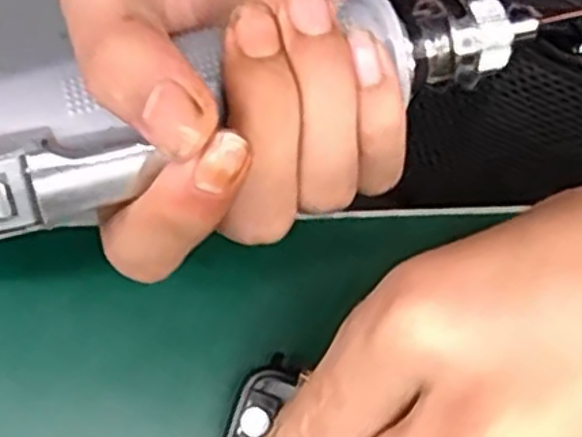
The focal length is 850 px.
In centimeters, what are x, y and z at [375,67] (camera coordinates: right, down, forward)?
(1.9, -3.5, 20.0)

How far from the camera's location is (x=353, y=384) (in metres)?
0.162

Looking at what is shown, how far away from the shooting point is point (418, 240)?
0.834 ft

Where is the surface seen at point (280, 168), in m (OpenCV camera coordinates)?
(-0.003, -0.011, 0.194)

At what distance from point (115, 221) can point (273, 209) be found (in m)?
0.037

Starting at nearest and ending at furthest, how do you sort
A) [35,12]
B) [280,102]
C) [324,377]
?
[324,377], [280,102], [35,12]

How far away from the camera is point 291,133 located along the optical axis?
192 mm

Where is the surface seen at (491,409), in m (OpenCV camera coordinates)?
(0.032, 0.031, 0.143)

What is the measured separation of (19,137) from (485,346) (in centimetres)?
10.7

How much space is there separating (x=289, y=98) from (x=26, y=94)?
60 mm

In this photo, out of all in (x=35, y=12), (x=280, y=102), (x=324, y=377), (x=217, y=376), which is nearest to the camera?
(x=324, y=377)

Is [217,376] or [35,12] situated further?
[35,12]

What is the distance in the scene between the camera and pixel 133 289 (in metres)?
0.240

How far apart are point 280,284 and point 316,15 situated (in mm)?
85

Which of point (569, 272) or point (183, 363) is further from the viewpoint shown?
point (183, 363)

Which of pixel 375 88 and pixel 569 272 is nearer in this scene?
pixel 569 272

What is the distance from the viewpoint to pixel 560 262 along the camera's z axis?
16.0 centimetres

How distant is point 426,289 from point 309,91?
6.0cm

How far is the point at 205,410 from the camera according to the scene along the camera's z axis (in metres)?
0.231

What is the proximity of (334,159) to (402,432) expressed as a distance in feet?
0.222

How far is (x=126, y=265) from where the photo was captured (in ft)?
0.636

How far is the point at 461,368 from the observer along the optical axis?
148 millimetres

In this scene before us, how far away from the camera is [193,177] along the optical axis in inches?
6.89
